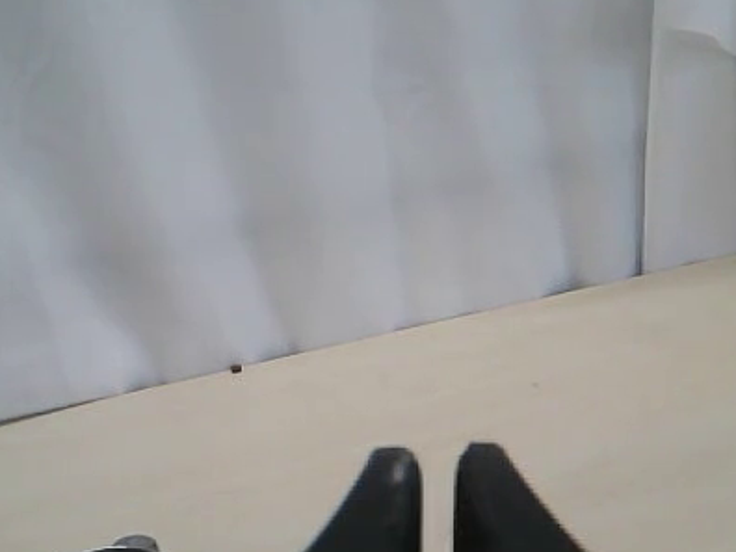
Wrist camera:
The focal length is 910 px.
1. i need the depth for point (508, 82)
I'd say 68.6 cm.
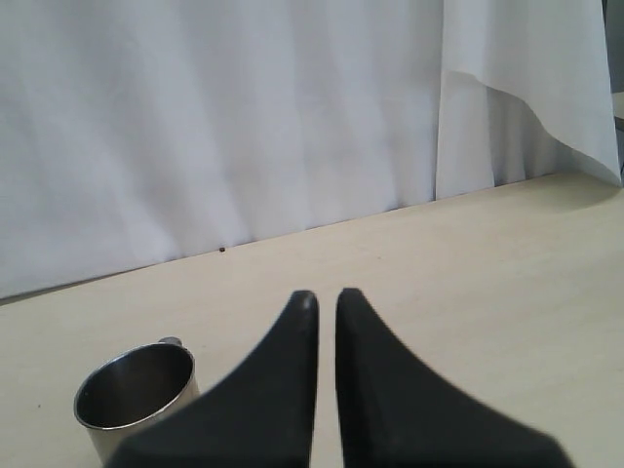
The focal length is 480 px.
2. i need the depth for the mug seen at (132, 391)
I'd say 38.6 cm.
